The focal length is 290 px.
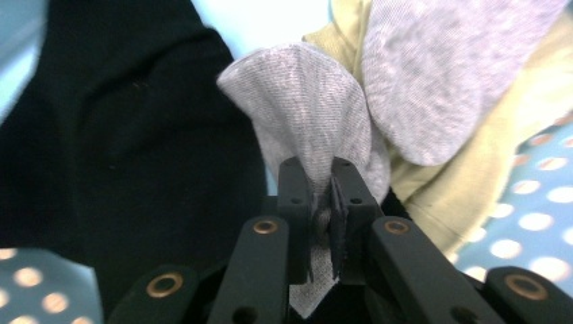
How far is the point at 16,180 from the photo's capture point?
0.376ft

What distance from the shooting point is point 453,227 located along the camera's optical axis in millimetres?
124

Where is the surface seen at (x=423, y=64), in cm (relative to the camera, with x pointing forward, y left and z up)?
(12.2, -5.7, 4.1)

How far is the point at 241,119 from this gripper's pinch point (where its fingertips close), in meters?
0.05

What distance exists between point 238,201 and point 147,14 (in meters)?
0.09

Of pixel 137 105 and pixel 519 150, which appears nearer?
pixel 137 105

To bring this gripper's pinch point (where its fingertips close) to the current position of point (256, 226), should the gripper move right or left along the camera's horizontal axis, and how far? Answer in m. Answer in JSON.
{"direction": "left", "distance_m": 0.017}

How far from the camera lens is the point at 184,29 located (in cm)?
11.8

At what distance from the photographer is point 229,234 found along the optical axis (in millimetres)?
140

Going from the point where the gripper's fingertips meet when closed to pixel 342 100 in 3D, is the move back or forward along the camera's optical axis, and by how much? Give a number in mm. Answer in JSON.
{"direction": "back", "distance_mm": 25}

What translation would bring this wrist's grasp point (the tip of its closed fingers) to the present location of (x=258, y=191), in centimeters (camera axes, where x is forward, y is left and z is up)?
(3.0, 2.3, -0.7)

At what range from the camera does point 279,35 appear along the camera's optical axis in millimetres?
143

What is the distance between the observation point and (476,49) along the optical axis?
0.13 metres

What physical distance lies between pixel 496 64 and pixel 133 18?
158 mm

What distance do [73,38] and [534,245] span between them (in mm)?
191

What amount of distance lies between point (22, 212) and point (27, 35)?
0.08m

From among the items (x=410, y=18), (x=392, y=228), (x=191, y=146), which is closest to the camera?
(x=392, y=228)

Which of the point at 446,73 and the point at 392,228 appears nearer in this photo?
the point at 392,228

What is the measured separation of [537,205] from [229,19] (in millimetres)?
153

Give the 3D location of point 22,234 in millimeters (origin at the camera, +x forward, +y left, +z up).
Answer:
(118, 107, -29)

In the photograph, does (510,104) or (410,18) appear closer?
(410,18)

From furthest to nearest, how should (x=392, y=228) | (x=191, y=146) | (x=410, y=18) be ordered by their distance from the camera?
(x=191, y=146) → (x=410, y=18) → (x=392, y=228)

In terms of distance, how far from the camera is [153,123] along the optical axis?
0.397 ft

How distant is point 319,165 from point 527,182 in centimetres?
9.5

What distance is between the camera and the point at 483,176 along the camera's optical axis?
0.13 m

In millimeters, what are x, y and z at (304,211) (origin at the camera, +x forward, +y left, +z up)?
(79, -5, -13)

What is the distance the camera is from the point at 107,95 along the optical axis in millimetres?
119
